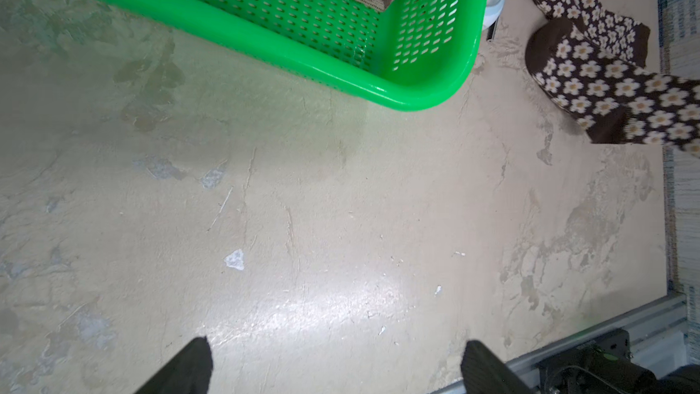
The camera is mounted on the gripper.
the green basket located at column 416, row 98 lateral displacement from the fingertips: Right: 2 inches.
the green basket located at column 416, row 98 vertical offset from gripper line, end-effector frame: Up: 2 inches.
